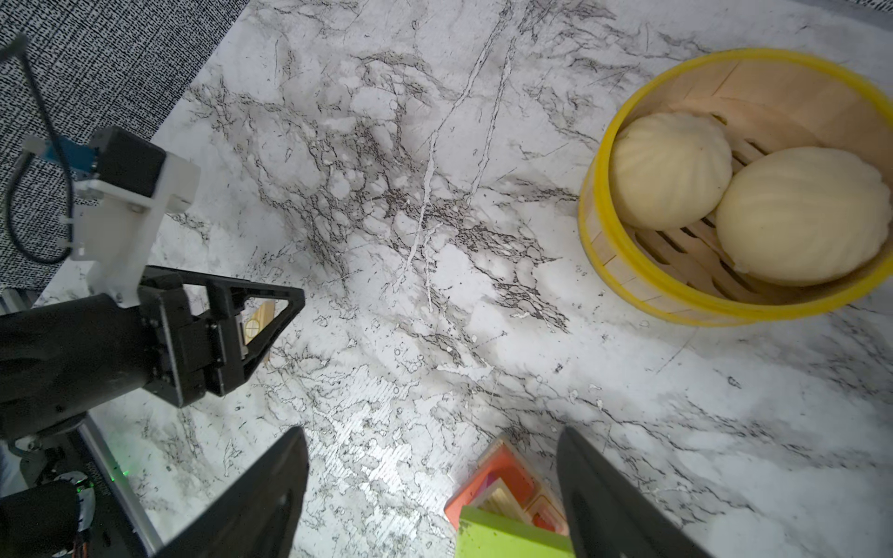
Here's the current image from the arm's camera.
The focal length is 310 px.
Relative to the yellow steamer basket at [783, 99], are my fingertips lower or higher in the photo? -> lower
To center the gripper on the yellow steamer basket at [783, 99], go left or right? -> right
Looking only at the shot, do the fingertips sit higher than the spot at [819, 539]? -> yes
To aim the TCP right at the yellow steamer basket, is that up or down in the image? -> up
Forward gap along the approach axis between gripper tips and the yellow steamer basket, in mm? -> 174 mm
